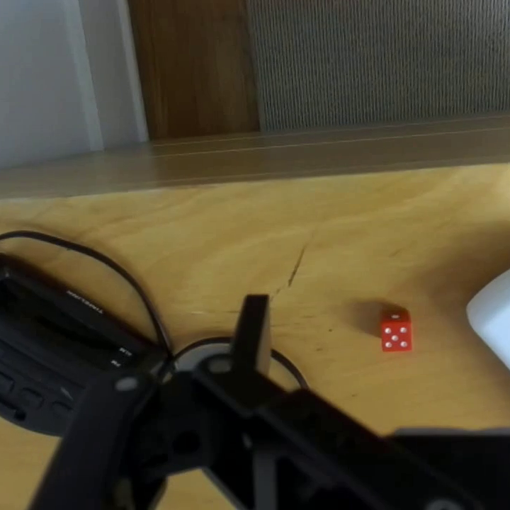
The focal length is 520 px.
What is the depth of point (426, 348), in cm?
26.7
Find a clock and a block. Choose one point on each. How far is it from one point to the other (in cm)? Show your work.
Clock: pixel (42, 347), depth ≈ 23.8 cm
Block: pixel (396, 333), depth ≈ 25.1 cm
Offset in the image plane ≈ 16.4 cm
Depth offset = 25.1 - 23.8 = 1.3 cm
Distance = sqrt(offset in the image plane^2 + depth offset^2) = sqrt(16.4^2 + 1.3^2) = 16.5 cm
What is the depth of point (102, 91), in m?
0.860
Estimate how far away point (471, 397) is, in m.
0.273
